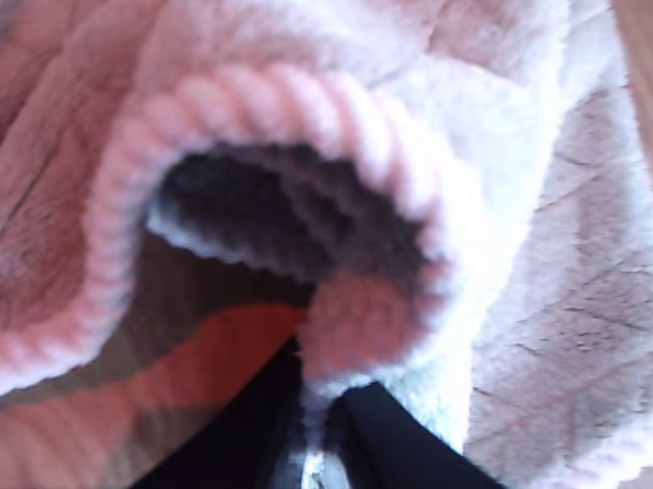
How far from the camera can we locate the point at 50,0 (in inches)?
5.58

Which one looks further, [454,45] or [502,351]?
[502,351]

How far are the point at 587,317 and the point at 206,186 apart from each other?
105 millimetres

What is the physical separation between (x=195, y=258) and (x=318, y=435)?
54 mm

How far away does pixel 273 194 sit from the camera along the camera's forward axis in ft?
0.47

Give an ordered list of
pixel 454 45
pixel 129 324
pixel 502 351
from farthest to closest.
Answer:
1. pixel 502 351
2. pixel 129 324
3. pixel 454 45

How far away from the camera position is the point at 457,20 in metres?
0.13

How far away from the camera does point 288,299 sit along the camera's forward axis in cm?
15.8

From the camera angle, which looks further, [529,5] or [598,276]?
[598,276]

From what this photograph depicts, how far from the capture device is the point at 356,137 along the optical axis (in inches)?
3.41

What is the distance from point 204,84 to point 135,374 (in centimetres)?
7.9

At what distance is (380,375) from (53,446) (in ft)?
0.24

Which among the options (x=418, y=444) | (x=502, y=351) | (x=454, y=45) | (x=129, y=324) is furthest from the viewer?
(x=502, y=351)

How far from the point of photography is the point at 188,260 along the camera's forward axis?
152 millimetres

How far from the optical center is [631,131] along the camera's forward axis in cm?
19.6

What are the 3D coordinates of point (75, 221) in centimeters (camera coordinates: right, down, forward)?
(-4.9, -0.5, 13.1)

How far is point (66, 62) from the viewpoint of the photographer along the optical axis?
138 millimetres

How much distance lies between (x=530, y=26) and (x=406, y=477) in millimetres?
89

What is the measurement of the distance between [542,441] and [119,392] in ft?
0.33

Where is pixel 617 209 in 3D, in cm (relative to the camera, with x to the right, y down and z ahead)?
(7.8, -1.0, 18.6)

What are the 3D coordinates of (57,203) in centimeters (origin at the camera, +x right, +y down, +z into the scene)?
(-5.3, -0.8, 13.2)

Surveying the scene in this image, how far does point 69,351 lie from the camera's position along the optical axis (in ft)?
0.39

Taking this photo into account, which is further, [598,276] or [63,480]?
[598,276]
